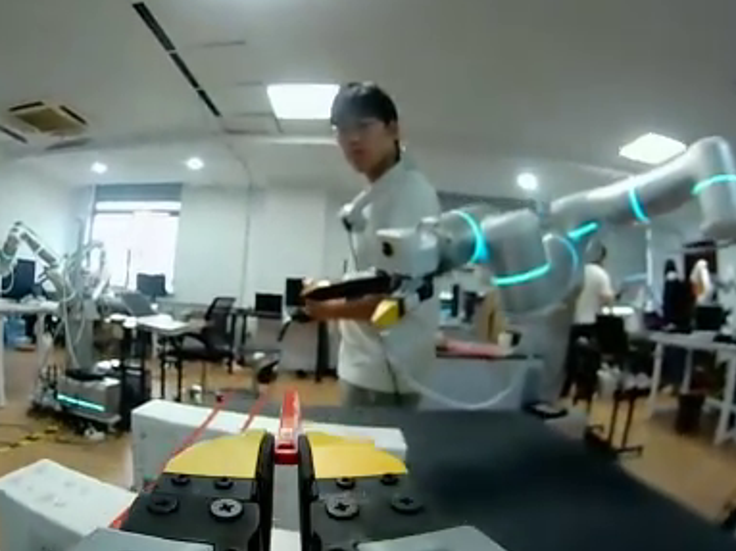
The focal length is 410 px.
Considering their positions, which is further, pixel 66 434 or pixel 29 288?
pixel 29 288

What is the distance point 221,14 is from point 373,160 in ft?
5.703

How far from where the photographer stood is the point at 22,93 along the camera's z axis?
232.1 cm

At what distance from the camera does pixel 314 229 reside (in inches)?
206.19

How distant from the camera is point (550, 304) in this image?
0.625m

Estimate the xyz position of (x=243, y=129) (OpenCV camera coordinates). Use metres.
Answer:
(-1.224, -1.480, 3.778)

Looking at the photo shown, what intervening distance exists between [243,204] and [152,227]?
1318 millimetres

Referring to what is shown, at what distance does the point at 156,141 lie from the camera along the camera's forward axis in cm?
373.2

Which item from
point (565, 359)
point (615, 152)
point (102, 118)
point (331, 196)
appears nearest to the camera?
point (565, 359)

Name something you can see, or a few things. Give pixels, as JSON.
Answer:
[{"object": "red tape", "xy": [287, 423]}]

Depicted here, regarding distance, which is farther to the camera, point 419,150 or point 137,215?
point 137,215

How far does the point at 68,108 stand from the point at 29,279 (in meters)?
2.003

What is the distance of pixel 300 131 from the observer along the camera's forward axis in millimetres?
3880

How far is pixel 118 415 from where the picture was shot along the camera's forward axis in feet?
7.150

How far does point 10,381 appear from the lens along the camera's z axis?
96.53 inches

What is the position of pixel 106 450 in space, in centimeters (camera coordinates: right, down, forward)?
(-146.1, 105.8, 185.1)

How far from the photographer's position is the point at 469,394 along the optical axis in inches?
72.44

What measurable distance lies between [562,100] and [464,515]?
3494 mm
